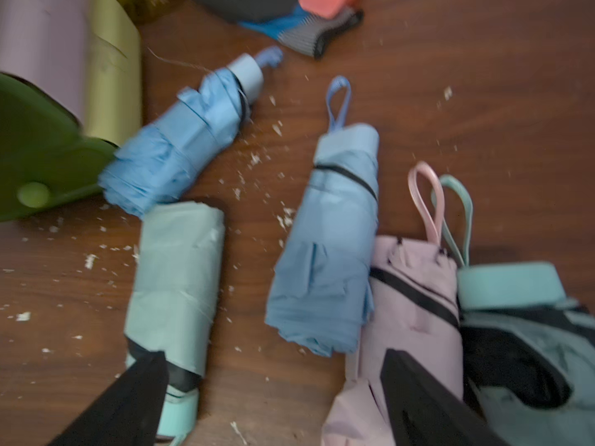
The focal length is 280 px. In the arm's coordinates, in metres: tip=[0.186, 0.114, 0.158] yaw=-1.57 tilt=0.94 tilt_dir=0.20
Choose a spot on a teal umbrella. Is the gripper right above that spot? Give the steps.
Teal umbrella: pixel (541, 338)
Going straight down, the gripper lands at: (308, 362)
Error right in the picture ≈ 0.131 m
Error up in the picture ≈ 0.013 m
Picture right, in the arm's axes = (cos(yaw), sin(yaw)) = (cos(-1.57), sin(-1.57)) = (0.001, -1.000)
Picture up, in the arm's axes = (-sin(yaw), cos(yaw)) = (1.000, 0.001)
Move = error right × picture right + error up × picture up = 0.131 × (0.001, -1.000) + 0.013 × (1.000, 0.001) = (0.013, -0.131) m
New position = tip + move = (0.186, 0.114) + (0.013, -0.131) = (0.199, -0.017) m
Length of the move = √(0.013² + (-0.131)²) = 0.132 m
Lined up (within 0.02 m)? 0.132 ≥ 0.02, so no
